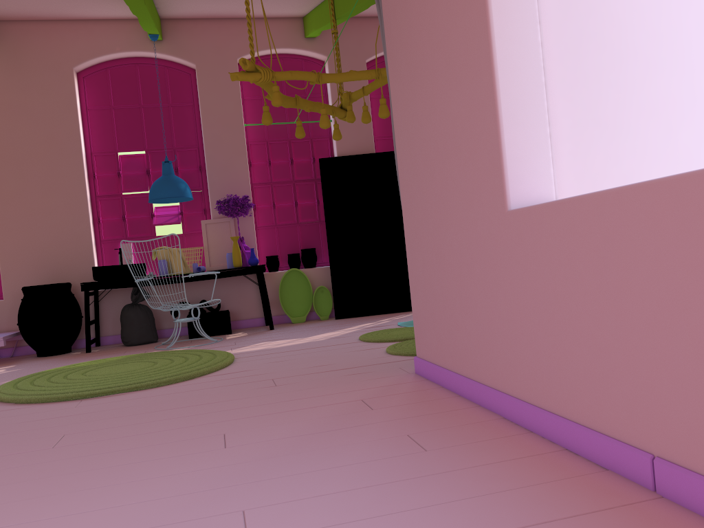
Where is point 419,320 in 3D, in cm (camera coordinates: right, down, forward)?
(42, 31, 383)

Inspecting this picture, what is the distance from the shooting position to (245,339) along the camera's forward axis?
685 centimetres

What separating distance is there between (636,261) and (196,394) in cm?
299

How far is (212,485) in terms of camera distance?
89.7 inches

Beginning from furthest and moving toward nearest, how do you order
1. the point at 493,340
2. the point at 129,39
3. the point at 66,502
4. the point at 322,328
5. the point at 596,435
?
1. the point at 129,39
2. the point at 322,328
3. the point at 493,340
4. the point at 66,502
5. the point at 596,435

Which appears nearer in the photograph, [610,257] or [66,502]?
[610,257]

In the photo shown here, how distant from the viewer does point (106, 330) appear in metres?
7.77

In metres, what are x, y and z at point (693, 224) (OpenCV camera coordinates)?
(0.89, -0.12, 1.59)

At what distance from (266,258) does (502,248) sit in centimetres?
594

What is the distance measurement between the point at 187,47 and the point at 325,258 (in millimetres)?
3340

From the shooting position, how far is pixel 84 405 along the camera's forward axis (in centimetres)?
401

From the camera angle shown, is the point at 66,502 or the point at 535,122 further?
the point at 535,122

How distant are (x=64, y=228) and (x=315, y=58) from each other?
160 inches

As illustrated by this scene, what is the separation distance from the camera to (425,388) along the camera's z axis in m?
3.51

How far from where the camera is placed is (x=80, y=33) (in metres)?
7.70

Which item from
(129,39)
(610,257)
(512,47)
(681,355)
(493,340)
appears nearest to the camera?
(681,355)

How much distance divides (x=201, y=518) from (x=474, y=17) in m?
2.28

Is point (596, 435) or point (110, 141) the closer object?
point (596, 435)

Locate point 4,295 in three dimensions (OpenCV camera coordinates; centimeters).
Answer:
(-428, 30, 750)

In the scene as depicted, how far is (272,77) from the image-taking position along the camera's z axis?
5169 mm

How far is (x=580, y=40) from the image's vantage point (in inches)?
108

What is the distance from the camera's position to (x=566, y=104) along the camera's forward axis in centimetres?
272

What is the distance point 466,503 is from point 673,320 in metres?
0.82
